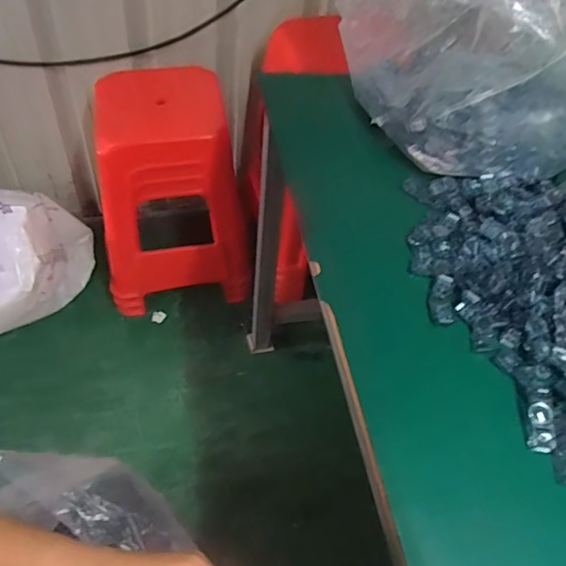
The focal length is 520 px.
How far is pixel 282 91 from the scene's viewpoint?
88.3 centimetres

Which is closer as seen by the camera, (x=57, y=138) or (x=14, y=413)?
(x=14, y=413)

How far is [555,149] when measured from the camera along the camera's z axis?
2.038 ft

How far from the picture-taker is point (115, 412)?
4.105 feet

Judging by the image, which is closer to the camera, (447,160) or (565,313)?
(565,313)

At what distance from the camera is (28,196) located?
1.360 metres

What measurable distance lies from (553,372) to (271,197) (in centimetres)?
73.9

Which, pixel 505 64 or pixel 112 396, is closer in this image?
pixel 505 64

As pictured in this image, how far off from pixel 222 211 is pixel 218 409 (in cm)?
49.2

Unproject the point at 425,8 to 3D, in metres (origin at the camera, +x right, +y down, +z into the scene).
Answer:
(0.214, -0.415, 0.804)

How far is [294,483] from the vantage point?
1.156m

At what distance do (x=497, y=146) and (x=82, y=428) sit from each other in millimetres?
1078

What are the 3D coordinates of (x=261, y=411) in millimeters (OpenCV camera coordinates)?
(-56, 323, 1282)

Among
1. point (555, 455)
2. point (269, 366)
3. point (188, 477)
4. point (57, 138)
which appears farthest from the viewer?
point (57, 138)

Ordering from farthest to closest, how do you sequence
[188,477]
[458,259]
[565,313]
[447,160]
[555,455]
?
[188,477] → [447,160] → [458,259] → [565,313] → [555,455]

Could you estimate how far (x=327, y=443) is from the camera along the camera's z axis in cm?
121.4

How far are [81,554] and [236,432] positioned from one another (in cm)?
97.7

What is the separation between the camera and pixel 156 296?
57.28 inches

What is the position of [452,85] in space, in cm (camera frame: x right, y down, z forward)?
(20.4, -23.8, 64.3)

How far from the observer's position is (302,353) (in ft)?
4.499

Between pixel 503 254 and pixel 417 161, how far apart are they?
18.3cm

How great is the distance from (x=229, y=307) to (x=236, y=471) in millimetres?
443

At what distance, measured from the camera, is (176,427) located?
124.0 centimetres
